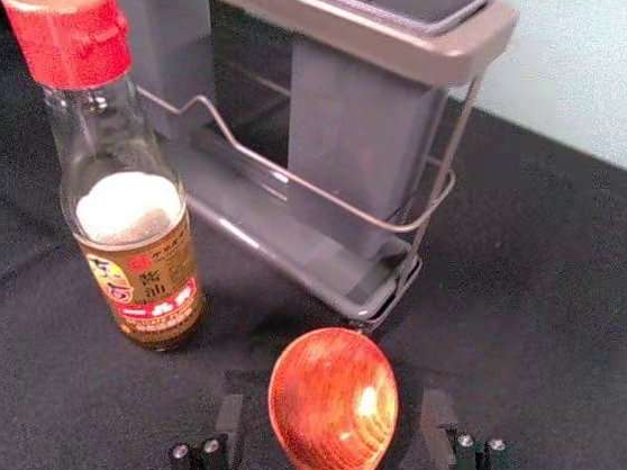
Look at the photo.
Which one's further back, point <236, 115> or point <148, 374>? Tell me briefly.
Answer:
Point <236, 115>, I'd say.
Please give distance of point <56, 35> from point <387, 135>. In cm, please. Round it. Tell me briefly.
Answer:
I'd say 12 cm.
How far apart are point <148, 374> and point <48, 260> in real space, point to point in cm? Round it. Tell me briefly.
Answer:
roughly 10 cm
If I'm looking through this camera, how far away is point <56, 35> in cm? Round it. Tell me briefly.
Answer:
About 11 cm from the camera.
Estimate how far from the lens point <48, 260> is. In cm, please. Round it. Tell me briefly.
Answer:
Maybe 26 cm.
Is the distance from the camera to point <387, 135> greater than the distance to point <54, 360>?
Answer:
no
